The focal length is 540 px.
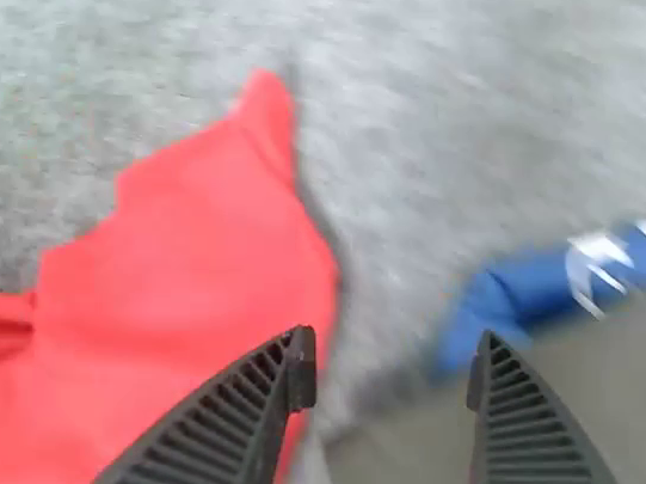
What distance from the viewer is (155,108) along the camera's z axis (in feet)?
0.788

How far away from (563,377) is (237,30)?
194 millimetres

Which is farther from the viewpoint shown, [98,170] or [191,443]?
[98,170]

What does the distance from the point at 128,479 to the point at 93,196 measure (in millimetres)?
182

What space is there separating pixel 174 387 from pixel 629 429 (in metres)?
0.178

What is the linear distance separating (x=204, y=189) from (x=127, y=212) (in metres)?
0.035

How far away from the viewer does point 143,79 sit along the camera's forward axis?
24.0cm

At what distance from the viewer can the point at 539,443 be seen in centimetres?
9.1

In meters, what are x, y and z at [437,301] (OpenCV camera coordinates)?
(0.051, 0.026, 0.238)

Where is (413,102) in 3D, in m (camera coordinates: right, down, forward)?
(0.040, -0.062, 0.239)

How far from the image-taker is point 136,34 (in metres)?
0.241

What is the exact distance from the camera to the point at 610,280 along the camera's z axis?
22.1 centimetres

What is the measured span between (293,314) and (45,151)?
0.129 metres

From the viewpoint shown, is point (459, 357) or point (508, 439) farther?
point (459, 357)

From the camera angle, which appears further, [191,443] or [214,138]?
[214,138]

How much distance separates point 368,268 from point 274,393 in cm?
13.5

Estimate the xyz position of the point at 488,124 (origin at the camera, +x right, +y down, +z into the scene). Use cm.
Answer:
(7.3, -5.2, 23.9)

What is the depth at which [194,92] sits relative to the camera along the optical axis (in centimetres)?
24.0

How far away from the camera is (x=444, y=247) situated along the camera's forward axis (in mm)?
238

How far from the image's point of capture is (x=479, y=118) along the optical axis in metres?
0.239

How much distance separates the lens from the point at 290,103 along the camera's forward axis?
23.9cm
